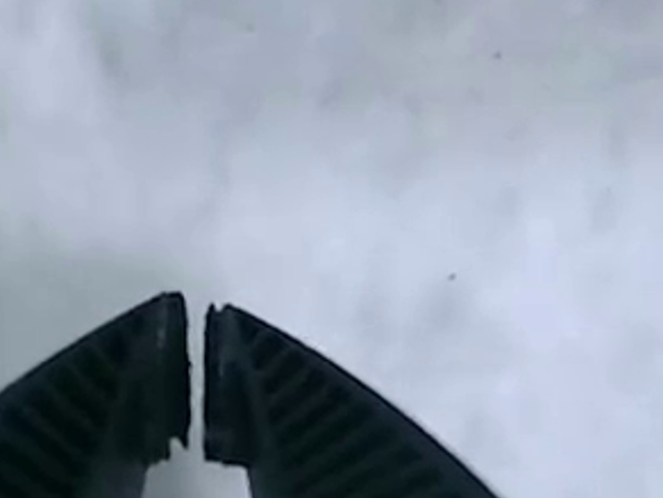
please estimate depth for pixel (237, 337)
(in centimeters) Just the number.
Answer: 13
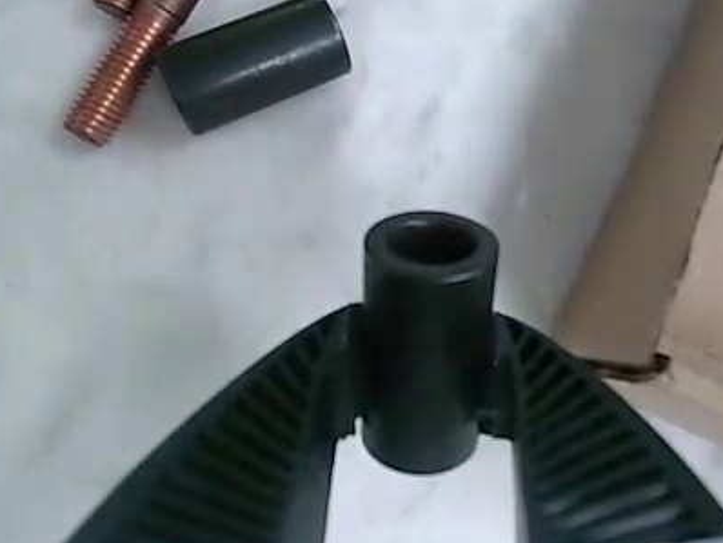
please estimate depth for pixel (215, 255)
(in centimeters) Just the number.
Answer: 17
